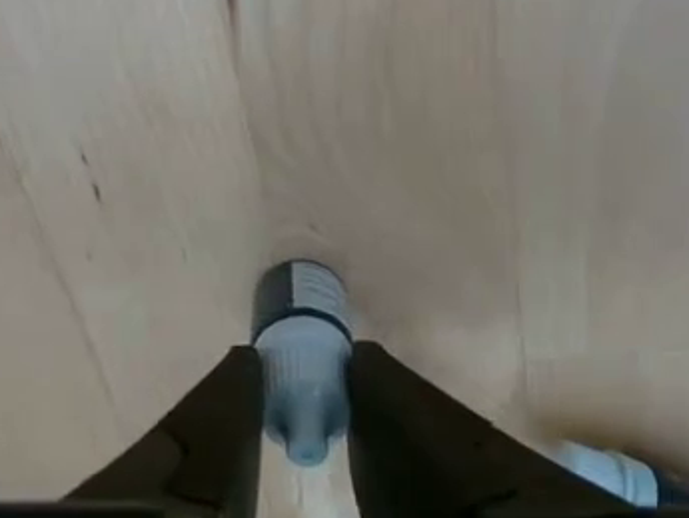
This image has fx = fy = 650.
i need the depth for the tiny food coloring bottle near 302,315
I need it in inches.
4.2 inches.
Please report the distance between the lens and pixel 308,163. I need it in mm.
122 millimeters.
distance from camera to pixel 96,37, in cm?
11.4 centimeters.
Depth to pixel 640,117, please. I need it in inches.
4.6 inches.
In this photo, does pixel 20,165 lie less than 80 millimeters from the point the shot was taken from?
No.
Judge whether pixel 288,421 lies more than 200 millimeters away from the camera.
No.
